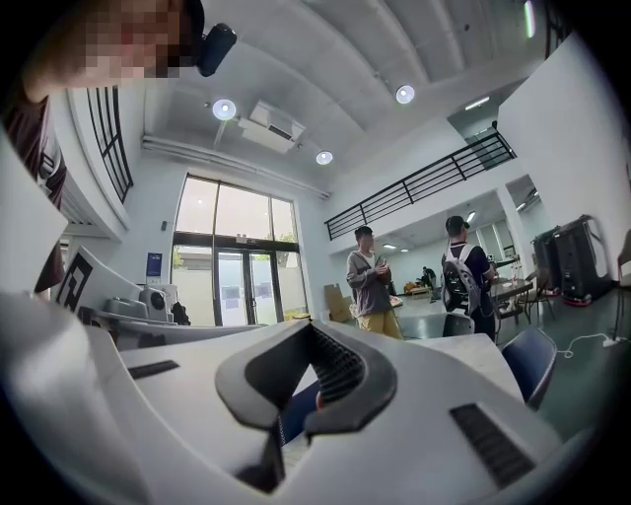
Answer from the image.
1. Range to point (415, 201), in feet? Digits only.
10.8
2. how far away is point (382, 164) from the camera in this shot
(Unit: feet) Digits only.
13.1
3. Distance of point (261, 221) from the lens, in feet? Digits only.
13.8
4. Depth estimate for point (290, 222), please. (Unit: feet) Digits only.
16.1
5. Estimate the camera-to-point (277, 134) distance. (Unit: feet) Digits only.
9.8
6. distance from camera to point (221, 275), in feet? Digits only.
10.4
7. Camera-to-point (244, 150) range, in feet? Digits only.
11.8
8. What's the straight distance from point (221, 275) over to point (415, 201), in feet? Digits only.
16.9
